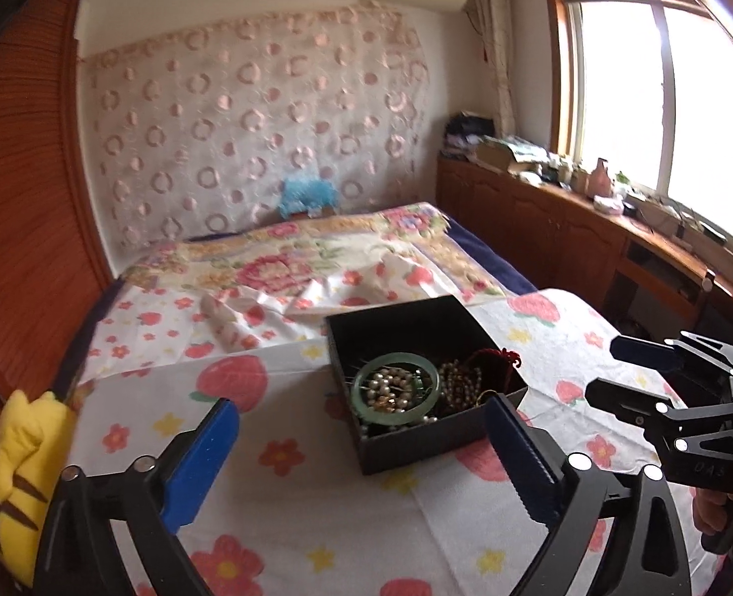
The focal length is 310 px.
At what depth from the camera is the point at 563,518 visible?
0.042 m

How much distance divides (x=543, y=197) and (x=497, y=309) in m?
1.285

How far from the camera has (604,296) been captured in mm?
1060

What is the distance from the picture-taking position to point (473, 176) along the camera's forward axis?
1.786m

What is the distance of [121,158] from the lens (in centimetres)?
133.0

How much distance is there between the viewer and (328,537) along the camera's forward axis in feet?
0.510

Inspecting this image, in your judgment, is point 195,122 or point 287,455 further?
point 195,122

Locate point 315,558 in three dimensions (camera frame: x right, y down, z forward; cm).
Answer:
(-3.3, 16.8, 14.2)

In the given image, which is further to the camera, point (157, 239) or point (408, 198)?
point (408, 198)

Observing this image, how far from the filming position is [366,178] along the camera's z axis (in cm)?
199.6

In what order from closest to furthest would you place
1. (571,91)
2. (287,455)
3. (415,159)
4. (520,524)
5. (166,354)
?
(520,524), (287,455), (166,354), (571,91), (415,159)

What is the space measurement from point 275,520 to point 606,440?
11.50 inches

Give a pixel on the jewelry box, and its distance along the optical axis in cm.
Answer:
(423, 382), 23.6 cm

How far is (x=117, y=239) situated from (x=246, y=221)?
0.977 meters

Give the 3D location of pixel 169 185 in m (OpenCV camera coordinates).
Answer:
(-1.260, -0.742, 1.569)

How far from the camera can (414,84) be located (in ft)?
5.630

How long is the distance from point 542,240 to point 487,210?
0.460 metres

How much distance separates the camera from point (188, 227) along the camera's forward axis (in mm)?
1761
